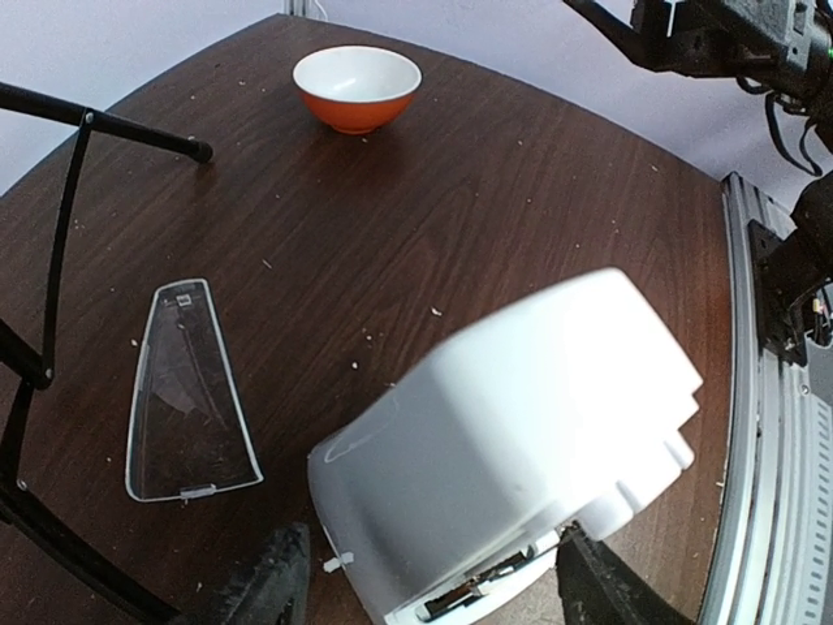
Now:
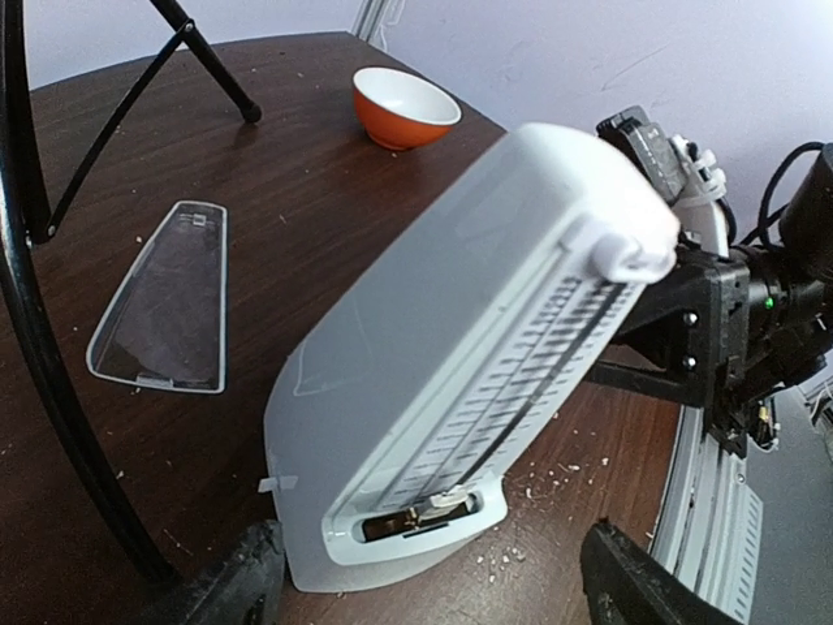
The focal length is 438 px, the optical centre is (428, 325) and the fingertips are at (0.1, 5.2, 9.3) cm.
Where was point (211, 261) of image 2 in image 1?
[209, 341]
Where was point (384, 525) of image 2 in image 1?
[444, 601]
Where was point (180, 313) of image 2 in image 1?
[198, 409]
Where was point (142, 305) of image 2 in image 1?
[160, 414]
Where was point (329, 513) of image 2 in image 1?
[392, 612]
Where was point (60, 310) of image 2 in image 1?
[89, 444]
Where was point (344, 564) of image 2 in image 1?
out of view
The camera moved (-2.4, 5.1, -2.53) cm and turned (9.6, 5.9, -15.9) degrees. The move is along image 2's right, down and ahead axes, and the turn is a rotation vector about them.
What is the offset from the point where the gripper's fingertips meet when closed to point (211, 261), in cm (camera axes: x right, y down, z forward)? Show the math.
Same point in image 1: (209, 341)
Lens distortion: large, but it has little effect on this depth
Corrected for the turn = (209, 341) rotated by (-9.6, -5.9, 15.9) degrees = (141, 346)
Shift in y = 346 - 261 = 85 px
Pixels from centre = 346 - 325 = 21 px
Depth = (focal length * move down - pixels from centre * move ahead) / shift = (438 * 5.1 - 21 * (-2.53)) / 85 = (2233.8 - (-53.13)) / 85 = 2286.93 / 85 = 26.9 cm
Right of the camera ≈ -14.7 cm
Down from the camera ≈ -4.3 cm
Offset = (right, down, depth) - fingertips = (-14.7, -4.3, 26.9) - (0.1, 5.2, 9.3) = (-14.8, -9.5, 17.6) cm
If I closed now, would that point be between the fingertips? no
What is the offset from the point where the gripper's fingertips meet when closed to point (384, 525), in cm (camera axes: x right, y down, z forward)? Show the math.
Same point in image 1: (444, 601)
Lens distortion: too large to triangulate
Estimated depth ≈ 15.1 cm
Right of the camera ≈ -1.7 cm
Down from the camera ≈ 7.5 cm
Offset = (right, down, depth) - fingertips = (-1.7, 7.5, 15.1) - (0.1, 5.2, 9.3) = (-1.8, 2.3, 5.8) cm
If I closed now, would that point be between the fingertips? no
